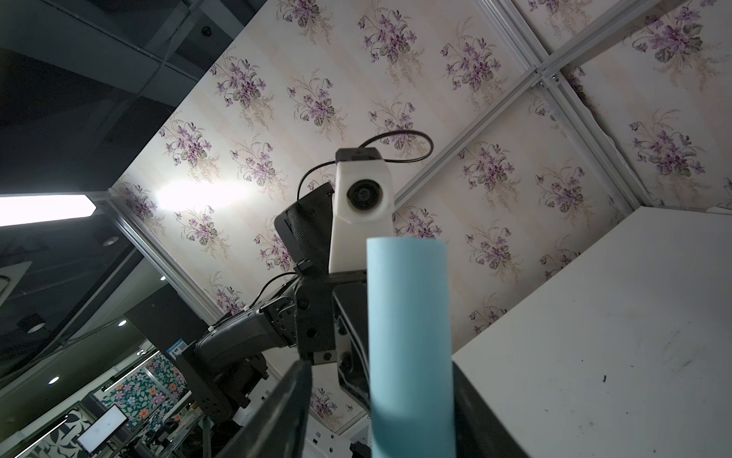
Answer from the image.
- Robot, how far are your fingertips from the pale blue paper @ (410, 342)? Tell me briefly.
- From the fingertips, the distance to the pale blue paper @ (410, 342) comes to 1.3 inches.
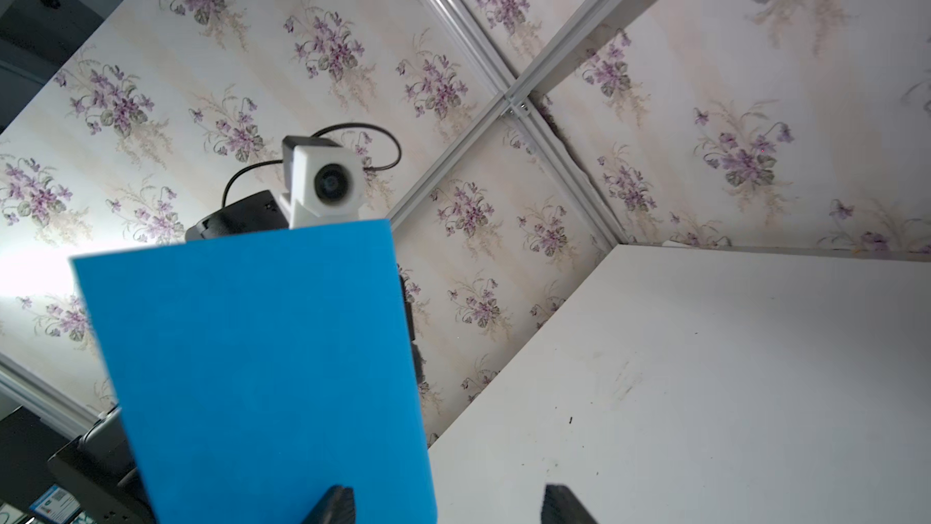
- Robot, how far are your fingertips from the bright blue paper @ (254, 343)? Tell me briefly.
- From the fingertips, the distance to the bright blue paper @ (254, 343) comes to 2.5 inches.
